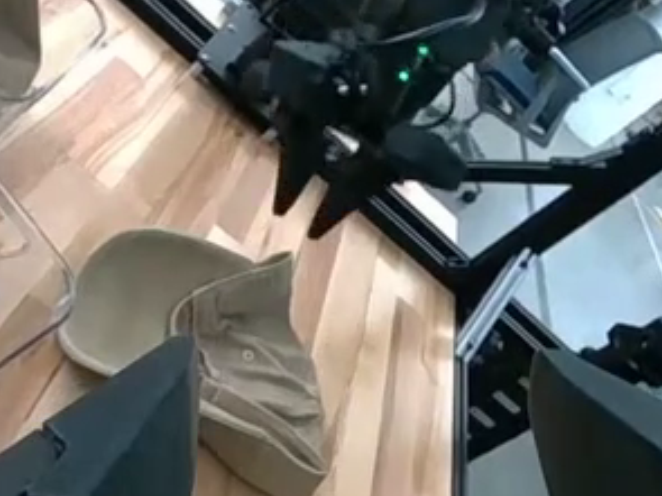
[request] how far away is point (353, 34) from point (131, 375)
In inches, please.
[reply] About 18.0 inches apart.
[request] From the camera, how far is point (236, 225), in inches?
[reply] I'd say 27.3 inches.
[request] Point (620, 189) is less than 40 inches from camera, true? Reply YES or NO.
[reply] YES
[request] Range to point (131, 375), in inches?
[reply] I'd say 3.5 inches.
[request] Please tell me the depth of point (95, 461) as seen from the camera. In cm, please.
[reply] I'd estimate 6.6 centimeters.
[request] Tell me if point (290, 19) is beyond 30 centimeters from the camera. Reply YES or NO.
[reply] YES
